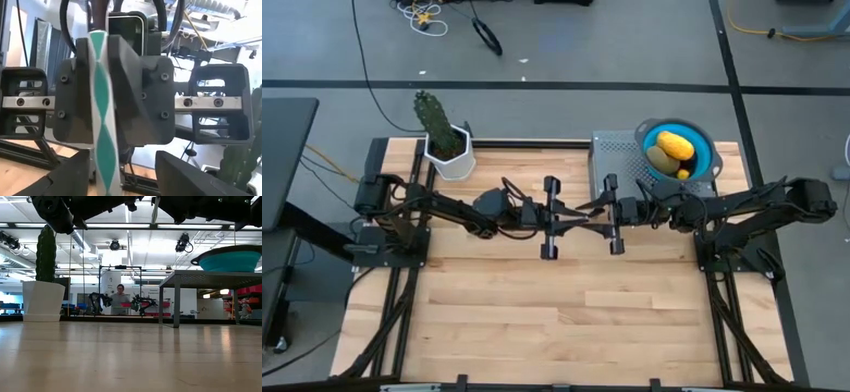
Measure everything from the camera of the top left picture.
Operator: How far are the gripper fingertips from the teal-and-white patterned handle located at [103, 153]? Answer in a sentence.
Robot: Right now, the teal-and-white patterned handle located at [103, 153] is 20 mm from the gripper tips.
